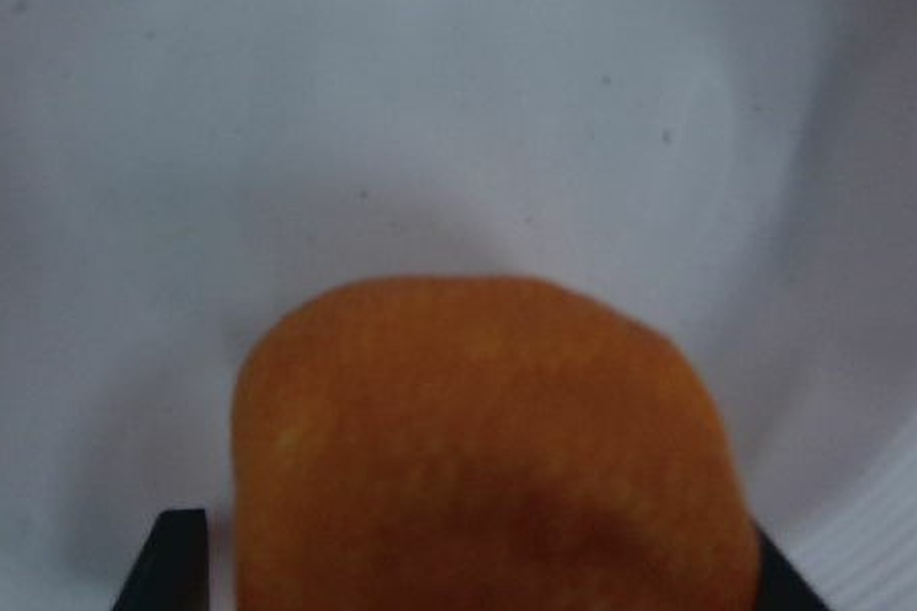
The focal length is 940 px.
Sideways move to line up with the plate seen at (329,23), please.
left: 0.7 inches
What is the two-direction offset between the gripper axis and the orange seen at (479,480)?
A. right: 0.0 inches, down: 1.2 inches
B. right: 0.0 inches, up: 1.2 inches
B
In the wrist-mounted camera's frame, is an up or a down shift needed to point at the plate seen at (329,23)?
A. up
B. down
A
